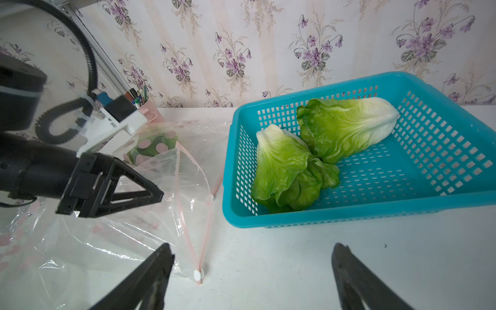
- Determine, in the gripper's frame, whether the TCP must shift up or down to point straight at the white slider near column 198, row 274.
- Down
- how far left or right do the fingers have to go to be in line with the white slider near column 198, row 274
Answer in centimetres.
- Left by 8.8cm
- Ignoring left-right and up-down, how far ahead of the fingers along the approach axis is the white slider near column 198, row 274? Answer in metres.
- 0.114m
